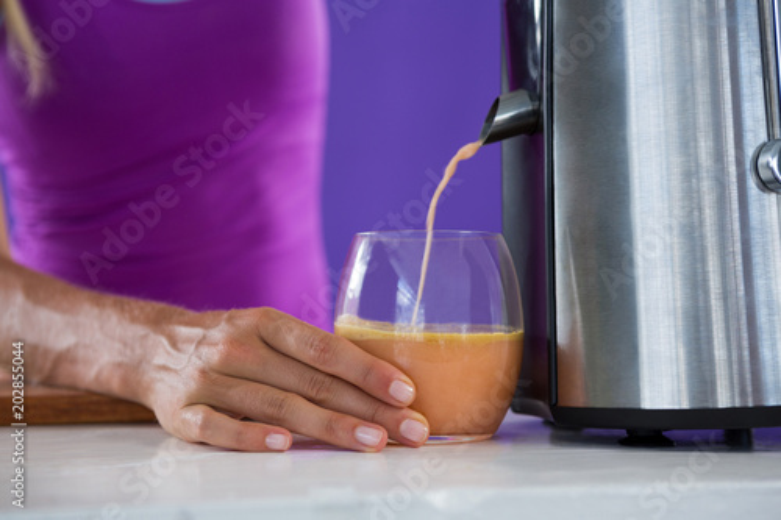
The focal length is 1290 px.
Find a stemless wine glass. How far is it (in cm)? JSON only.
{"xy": [442, 324], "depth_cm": 61.4}
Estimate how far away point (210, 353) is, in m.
0.647
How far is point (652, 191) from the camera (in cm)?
61.1
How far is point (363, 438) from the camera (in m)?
0.607
